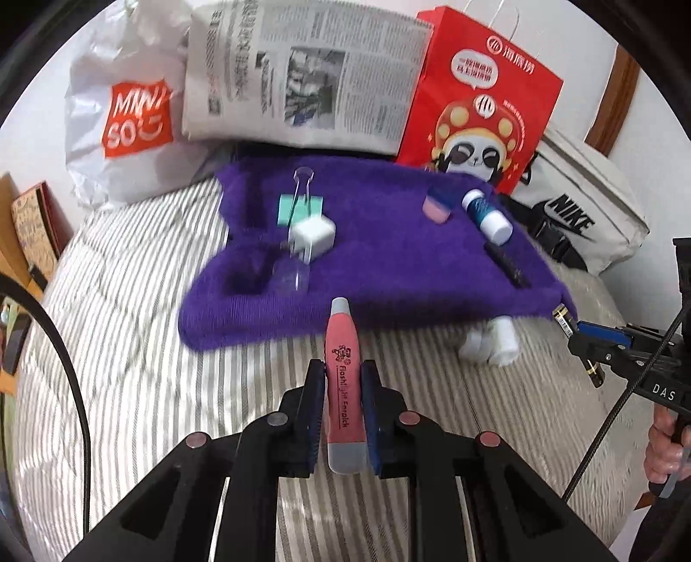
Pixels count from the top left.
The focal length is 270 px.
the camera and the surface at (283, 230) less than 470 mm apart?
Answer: Yes
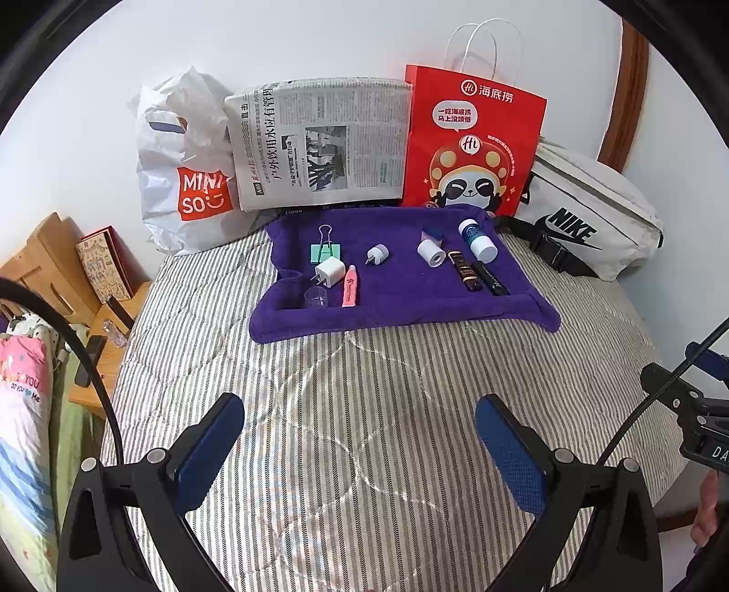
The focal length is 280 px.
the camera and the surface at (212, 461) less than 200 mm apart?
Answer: Yes
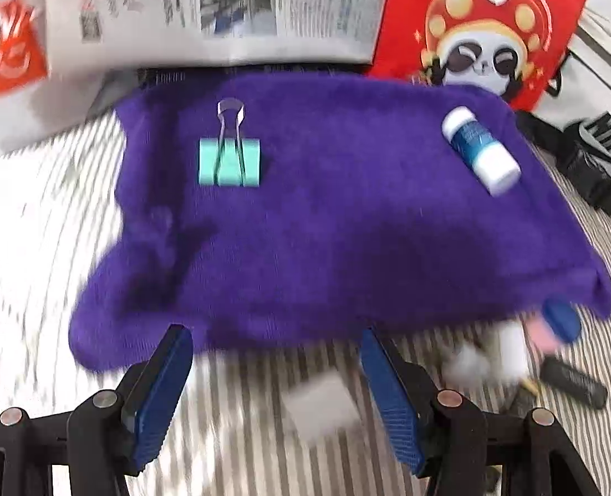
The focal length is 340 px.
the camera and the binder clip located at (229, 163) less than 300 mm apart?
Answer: Yes
